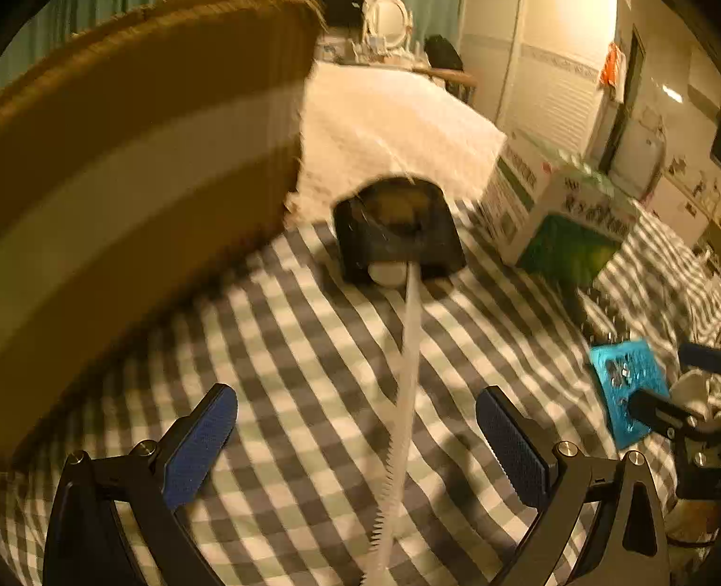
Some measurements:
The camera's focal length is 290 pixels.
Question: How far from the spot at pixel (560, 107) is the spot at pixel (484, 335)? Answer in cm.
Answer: Straight line: 227 centimetres.

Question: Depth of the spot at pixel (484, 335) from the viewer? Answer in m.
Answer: 0.14 metres, roughly.

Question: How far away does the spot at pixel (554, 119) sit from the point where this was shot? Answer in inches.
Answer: The camera is 57 inches from the spot at pixel (554, 119).

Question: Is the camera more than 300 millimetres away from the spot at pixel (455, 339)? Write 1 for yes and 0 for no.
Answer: 0

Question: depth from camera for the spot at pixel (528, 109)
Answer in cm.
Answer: I'd say 160 centimetres.

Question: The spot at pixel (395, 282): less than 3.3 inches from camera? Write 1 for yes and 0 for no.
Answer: 0

